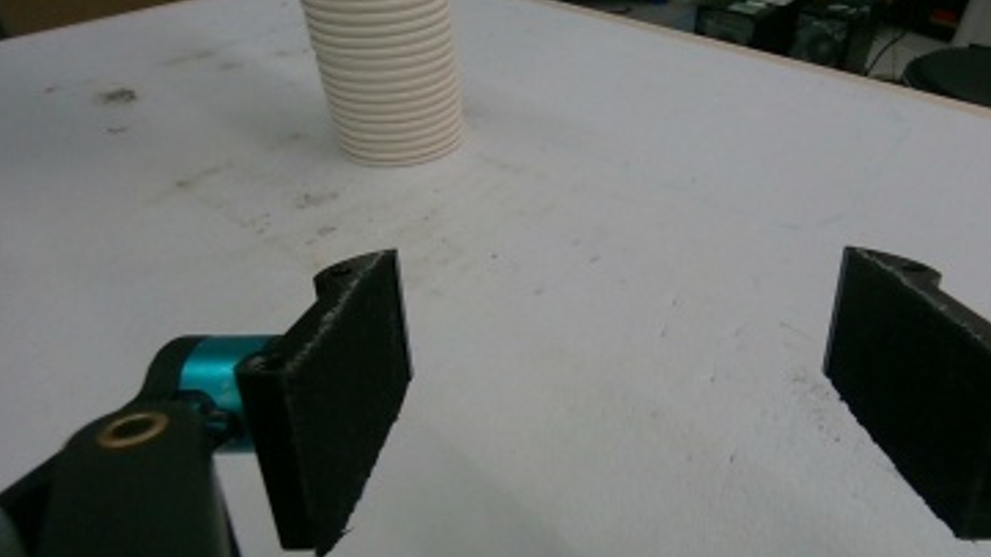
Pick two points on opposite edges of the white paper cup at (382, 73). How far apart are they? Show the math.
True size ≈ 6.9 cm
Edge pixels: (321, 82), (454, 63)
Size in the image = √((454 − 321)² + (82 − 63)²) = 134 px
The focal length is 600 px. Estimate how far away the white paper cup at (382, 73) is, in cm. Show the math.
Depth = focal length × true size / size in the image = 600 × 6.9 / 134 = 30.9 cm
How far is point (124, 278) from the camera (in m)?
0.253
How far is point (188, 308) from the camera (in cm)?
24.0
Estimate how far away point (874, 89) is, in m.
0.407
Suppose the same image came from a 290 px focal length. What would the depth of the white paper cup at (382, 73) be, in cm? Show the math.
Depth = focal length × true size / size in the image = 290 × 6.9 / 134 = 14.9 cm
